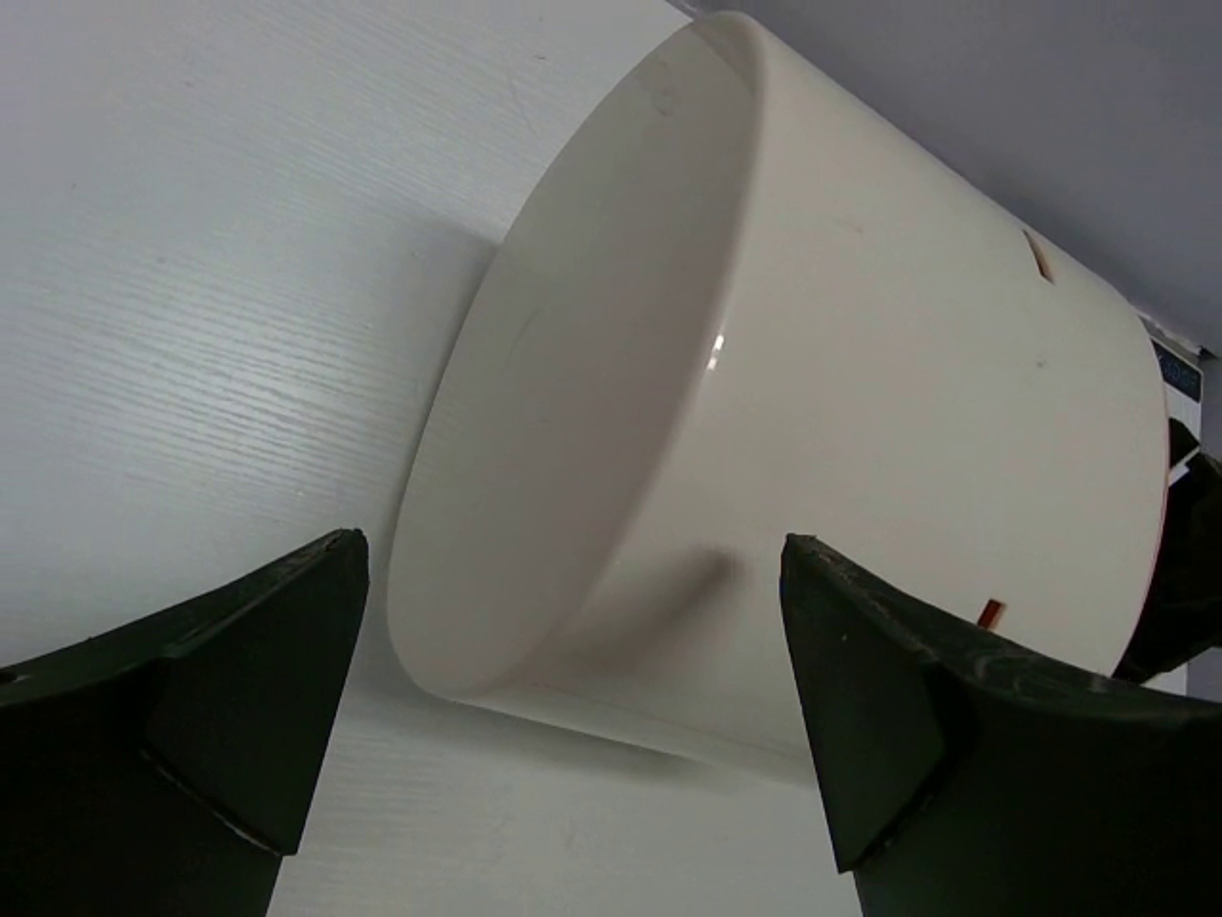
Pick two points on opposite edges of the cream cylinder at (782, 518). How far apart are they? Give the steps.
Real size: about 18.1 cm
Endpoints: (710, 759), (898, 132)
Apparent size = sqrt((898 - 710)^2 + (759 - 132)^2) = 655 px
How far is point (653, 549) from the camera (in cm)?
15.5
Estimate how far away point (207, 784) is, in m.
0.09
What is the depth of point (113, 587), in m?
0.31
